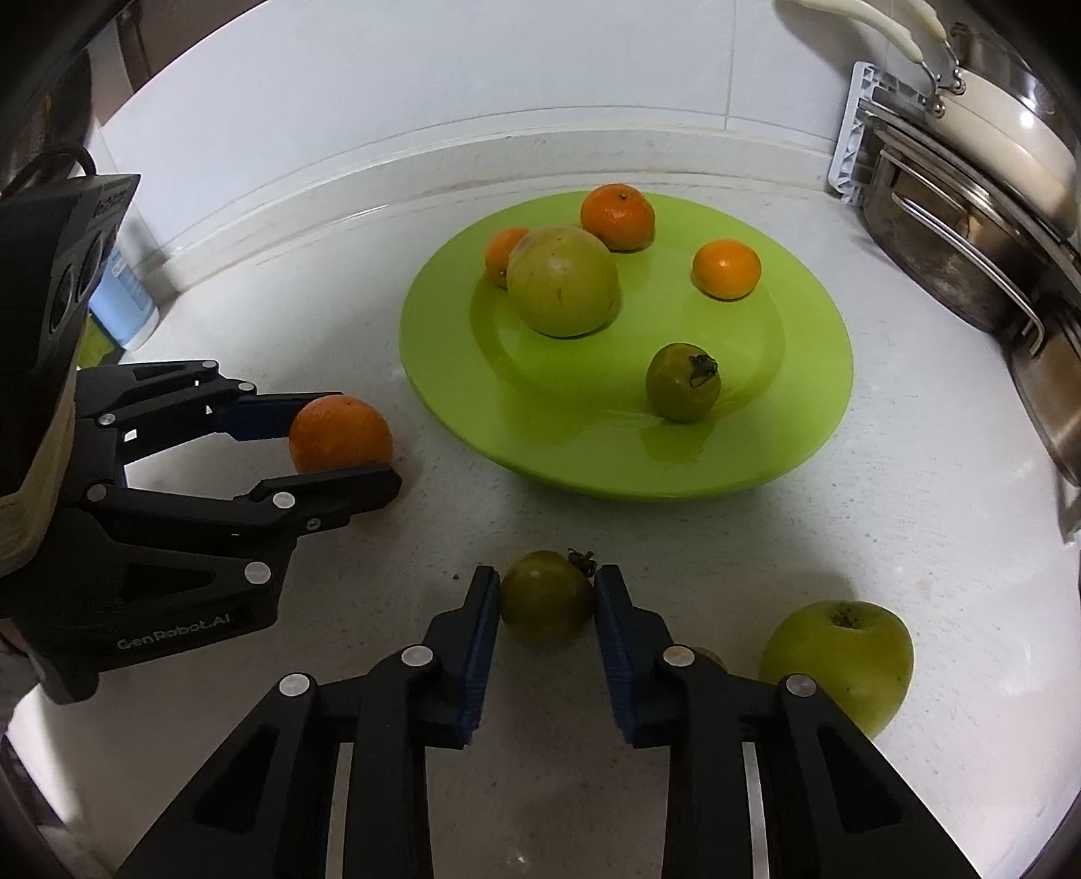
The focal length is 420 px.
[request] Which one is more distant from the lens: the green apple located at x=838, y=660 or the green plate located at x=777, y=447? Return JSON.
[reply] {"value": "green plate"}
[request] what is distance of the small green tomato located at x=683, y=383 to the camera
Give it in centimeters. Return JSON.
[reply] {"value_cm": 13.8}
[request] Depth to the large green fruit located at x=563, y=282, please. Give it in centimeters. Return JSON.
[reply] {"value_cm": 15.3}
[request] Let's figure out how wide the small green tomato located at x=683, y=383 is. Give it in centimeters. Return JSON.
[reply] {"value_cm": 2.8}
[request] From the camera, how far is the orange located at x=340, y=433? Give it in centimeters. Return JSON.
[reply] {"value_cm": 13.3}
